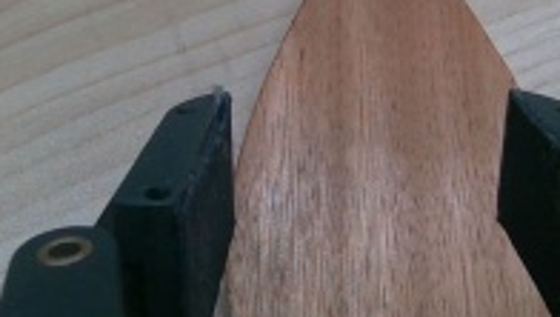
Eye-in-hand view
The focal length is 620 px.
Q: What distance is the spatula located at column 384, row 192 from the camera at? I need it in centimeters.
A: 13.5 centimeters
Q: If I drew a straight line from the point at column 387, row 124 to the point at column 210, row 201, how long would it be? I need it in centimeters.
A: 6.7 centimeters
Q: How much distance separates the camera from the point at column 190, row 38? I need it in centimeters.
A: 15.7 centimeters
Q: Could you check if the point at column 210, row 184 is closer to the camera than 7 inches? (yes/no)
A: Yes
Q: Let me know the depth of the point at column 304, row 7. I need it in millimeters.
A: 152 millimeters
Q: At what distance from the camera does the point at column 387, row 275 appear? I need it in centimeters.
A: 12.9 centimeters
